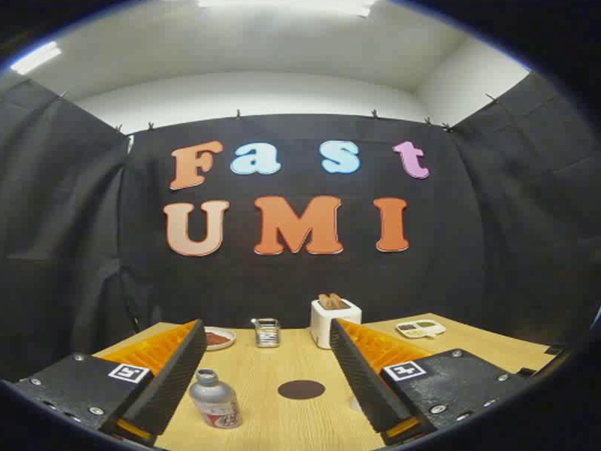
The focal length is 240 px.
**Tell me the distance between the camera and the small silver bottle at x=215, y=400. (in cm) Answer in JSON.**
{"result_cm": 25.3}

**Figure out whether the small metal cup at x=266, y=332 or the dark round coaster at x=301, y=389 is nearer the camera. Answer in JSON.**
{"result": "dark round coaster"}

**Which one is closer up, the spot at pixel x=325, y=355 or the spot at pixel x=175, y=183? Answer in JSON.**
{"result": "spot at pixel x=325, y=355"}

